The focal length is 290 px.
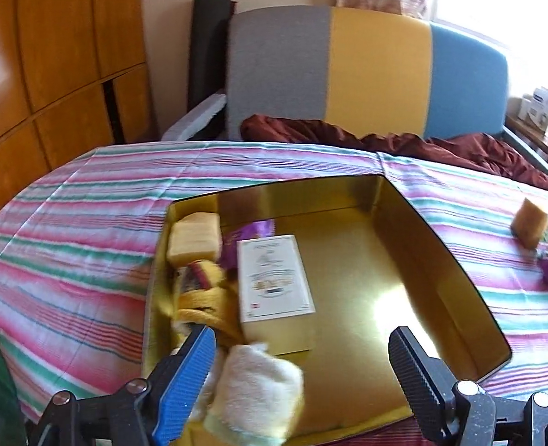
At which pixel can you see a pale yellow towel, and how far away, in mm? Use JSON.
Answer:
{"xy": [256, 395], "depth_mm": 155}

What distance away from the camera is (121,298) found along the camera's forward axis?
0.924 feet

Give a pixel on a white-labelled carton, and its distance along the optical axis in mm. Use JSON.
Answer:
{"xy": [275, 284], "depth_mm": 218}

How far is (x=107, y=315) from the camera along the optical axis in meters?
0.26

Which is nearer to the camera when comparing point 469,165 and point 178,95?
point 469,165

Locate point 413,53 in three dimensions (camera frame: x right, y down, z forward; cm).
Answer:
(48.7, -64.2, 81.9)

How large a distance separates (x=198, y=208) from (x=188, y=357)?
26.9 centimetres

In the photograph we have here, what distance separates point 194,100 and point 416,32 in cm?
92.7

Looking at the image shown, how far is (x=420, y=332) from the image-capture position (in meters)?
0.23

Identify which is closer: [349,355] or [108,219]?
[349,355]

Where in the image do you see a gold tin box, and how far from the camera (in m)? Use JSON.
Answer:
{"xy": [395, 279], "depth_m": 0.282}

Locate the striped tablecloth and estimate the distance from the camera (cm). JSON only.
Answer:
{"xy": [71, 252], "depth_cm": 34.8}

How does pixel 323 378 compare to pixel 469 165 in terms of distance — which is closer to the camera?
pixel 323 378

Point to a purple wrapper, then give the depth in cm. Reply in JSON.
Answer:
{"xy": [252, 231], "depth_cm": 30.8}

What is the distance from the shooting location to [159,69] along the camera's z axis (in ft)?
4.01

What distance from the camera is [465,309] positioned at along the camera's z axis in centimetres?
21.3

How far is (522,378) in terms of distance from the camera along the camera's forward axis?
0.16 metres

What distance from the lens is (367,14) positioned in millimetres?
801

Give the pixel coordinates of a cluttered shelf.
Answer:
(543, 107)

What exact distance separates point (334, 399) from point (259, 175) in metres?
0.36

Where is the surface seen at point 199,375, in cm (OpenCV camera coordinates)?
(-2.9, 5.5, 9.2)

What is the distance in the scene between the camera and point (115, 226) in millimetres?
381

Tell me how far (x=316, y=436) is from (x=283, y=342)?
8.0 centimetres
